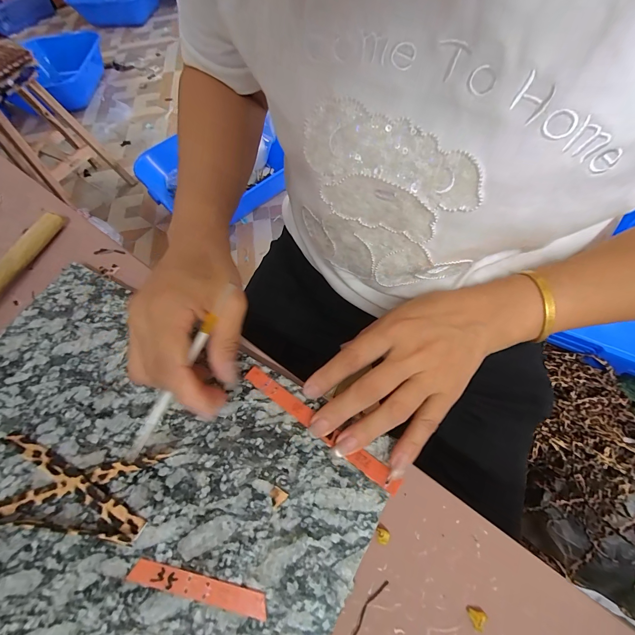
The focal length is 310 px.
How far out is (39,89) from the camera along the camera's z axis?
103.3cm

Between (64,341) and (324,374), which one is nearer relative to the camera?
(324,374)

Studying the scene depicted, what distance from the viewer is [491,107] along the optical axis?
0.131 meters

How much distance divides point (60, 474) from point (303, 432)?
0.173 m

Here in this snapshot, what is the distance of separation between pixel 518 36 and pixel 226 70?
245 mm

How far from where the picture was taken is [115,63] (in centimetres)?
188.5

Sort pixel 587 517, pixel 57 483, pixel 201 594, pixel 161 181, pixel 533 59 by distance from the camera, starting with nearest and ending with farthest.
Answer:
pixel 533 59, pixel 201 594, pixel 57 483, pixel 587 517, pixel 161 181

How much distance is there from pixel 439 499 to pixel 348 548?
0.227 feet

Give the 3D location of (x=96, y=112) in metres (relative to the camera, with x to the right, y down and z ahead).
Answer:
(-1.214, -1.122, 1.684)

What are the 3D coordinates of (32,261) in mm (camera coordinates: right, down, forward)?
(-301, -59, 324)

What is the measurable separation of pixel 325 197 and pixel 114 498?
245mm

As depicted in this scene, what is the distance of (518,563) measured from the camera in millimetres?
189

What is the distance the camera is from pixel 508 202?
0.489 feet

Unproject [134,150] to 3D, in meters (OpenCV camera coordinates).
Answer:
(-0.897, -0.817, 1.506)

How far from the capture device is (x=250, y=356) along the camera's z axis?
250 millimetres

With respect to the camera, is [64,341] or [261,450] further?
[64,341]

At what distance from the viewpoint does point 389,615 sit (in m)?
0.183

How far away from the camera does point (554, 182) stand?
137 mm

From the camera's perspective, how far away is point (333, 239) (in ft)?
0.791

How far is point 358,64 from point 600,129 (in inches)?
4.14

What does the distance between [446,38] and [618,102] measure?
7.1 cm

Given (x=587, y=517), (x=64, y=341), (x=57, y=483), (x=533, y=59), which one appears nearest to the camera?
(x=533, y=59)

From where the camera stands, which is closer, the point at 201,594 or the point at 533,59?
the point at 533,59
